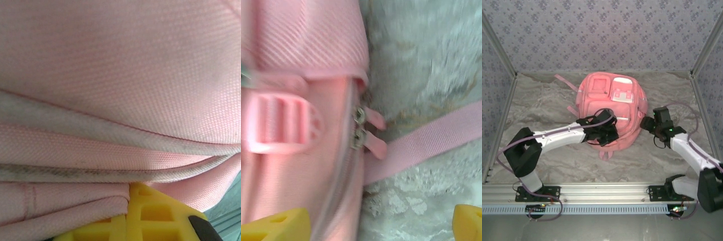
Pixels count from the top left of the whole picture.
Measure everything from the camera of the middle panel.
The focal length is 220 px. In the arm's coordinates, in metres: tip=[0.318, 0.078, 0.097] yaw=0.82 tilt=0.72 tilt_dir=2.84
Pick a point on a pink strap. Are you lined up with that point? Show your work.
Pink strap: pixel (440, 136)
Where the gripper would land, going straight down: (420, 198)
Offset right in the picture: about 0.019 m
Offset up in the picture: about 0.047 m
Picture right, in the arm's axes = (cos(yaw), sin(yaw)) = (cos(0.82), sin(0.82)) = (0.682, 0.731)
Picture up, in the arm's axes = (-sin(yaw), cos(yaw)) = (-0.731, 0.682)
Move = offset right * picture right + offset up * picture up = 0.019 * (0.682, 0.731) + 0.047 * (-0.731, 0.682) = (-0.021, 0.046) m
New position = tip + move = (0.318, 0.078) + (-0.021, 0.046) = (0.297, 0.124) m
Distance to move = sqrt((-0.021)^2 + 0.046^2) = 0.051 m
Lined up (within 0.02 m)? 0.051 >= 0.02, so no
